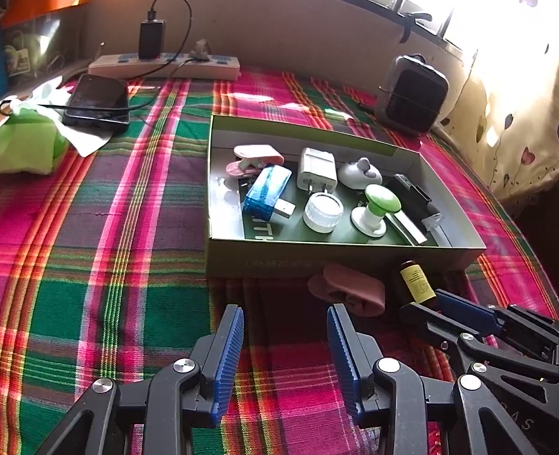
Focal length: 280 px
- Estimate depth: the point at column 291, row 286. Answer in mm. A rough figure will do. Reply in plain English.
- The camera's distance to the point at column 291, row 286 comes out to 175 mm.
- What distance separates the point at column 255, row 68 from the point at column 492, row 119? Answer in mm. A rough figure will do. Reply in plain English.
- Taking depth into account, the point at column 255, row 68 and the point at column 492, row 119 are 578 mm apart.
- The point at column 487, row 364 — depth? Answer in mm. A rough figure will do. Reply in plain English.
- The camera's distance to the point at column 487, row 364 comes out to 93 mm.
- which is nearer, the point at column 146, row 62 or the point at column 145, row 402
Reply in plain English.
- Checking the point at column 146, row 62 against the point at column 145, row 402, the one with less depth is the point at column 145, row 402.
